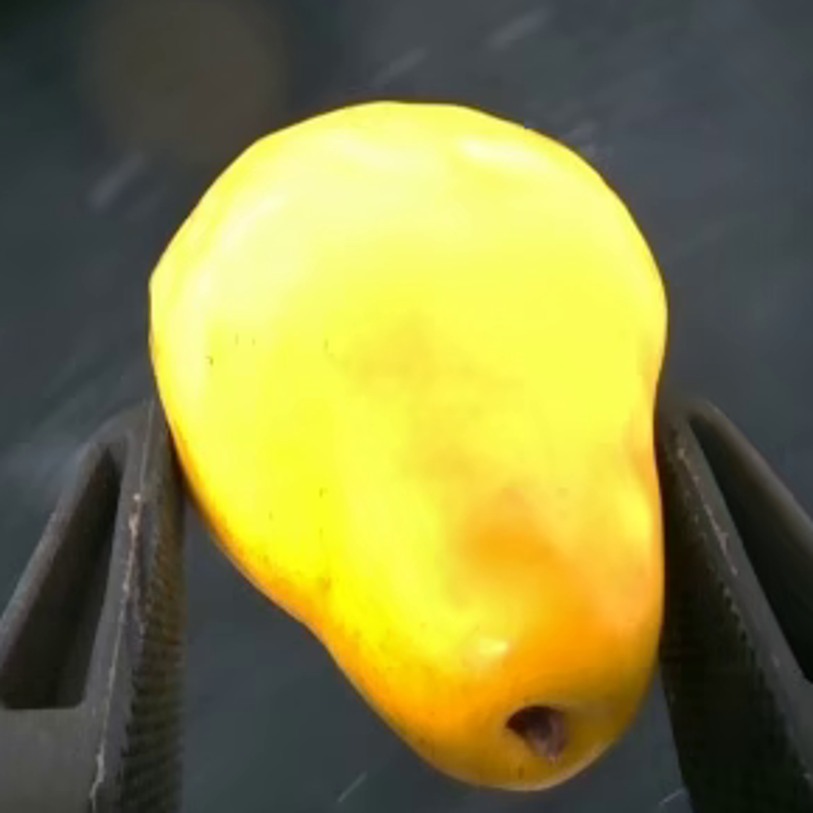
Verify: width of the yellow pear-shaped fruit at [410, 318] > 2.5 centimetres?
yes
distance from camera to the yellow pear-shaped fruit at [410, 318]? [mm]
The estimated depth of the yellow pear-shaped fruit at [410, 318] from the camera is 88 millimetres.
